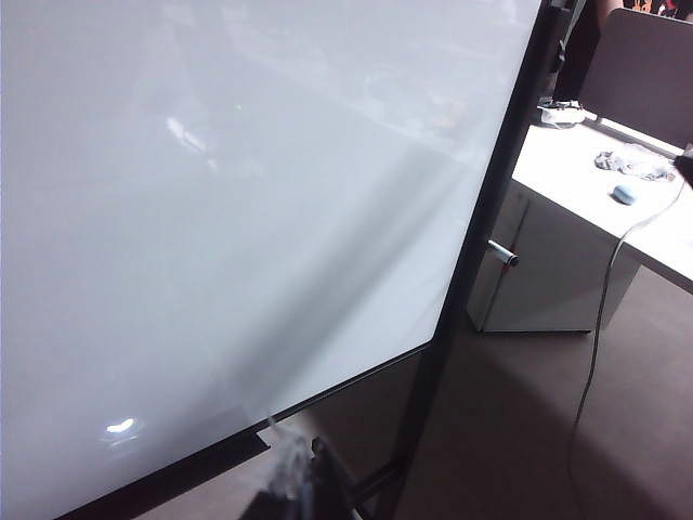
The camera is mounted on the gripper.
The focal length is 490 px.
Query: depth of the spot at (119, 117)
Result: The distance from the camera to the spot at (119, 117) is 13.0 inches.
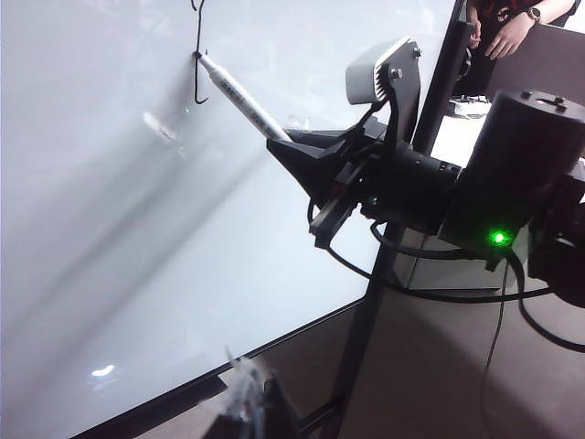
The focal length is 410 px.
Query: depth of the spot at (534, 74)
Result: The distance from the camera to the spot at (534, 74) is 61.4 inches.
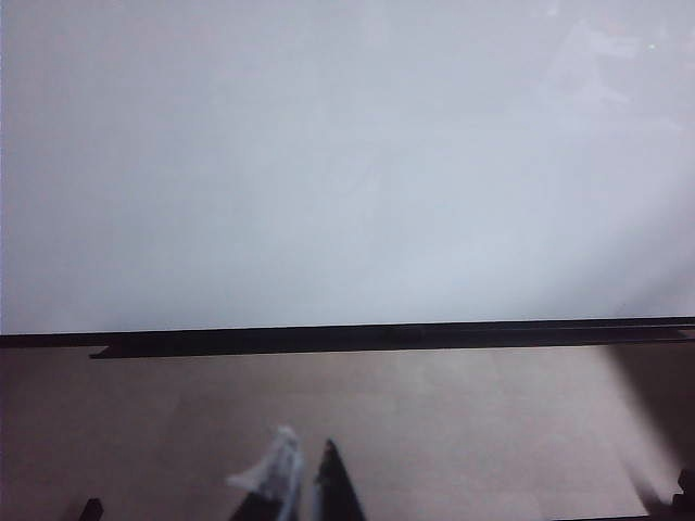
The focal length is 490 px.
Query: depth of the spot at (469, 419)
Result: The distance from the camera to the spot at (469, 419) is 52.8 inches.
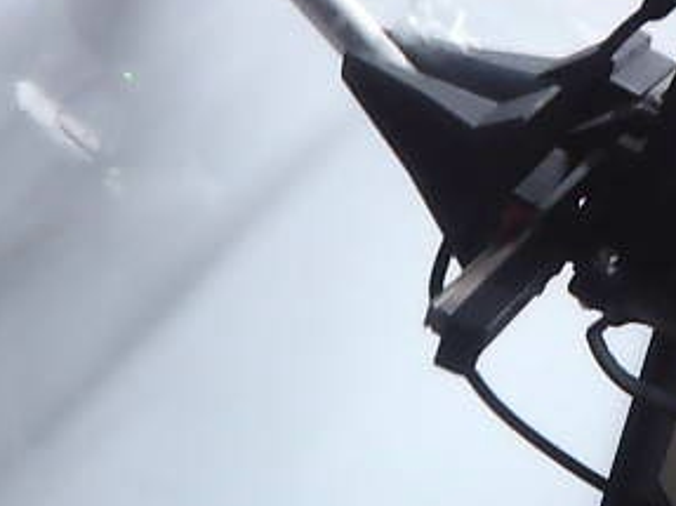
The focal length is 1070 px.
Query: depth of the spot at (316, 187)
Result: The distance from the camera to the spot at (316, 187) is 18.3 inches.
